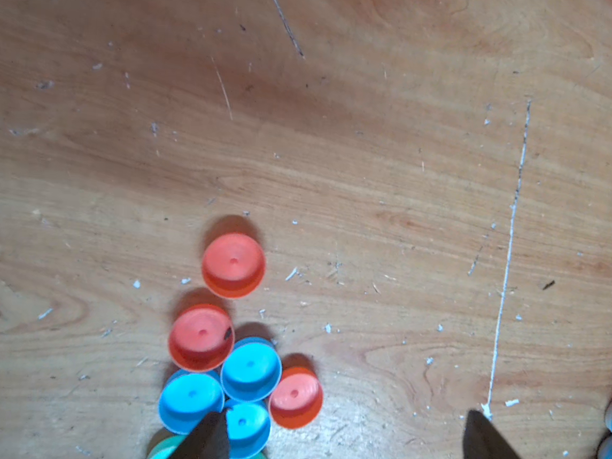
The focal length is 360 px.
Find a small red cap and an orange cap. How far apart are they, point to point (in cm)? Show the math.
Small red cap: pixel (295, 403), depth ≈ 17.7 cm
Orange cap: pixel (234, 256), depth ≈ 15.9 cm
Offset across the image ≈ 7.3 cm
Depth offset = 17.7 - 15.9 = 1.8 cm
Distance = √(offset across the image² + depth offset²) = √(7.3² + 1.8²) = 7.5 cm
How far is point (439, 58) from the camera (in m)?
0.179
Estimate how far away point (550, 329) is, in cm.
23.0
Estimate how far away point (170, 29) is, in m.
0.140
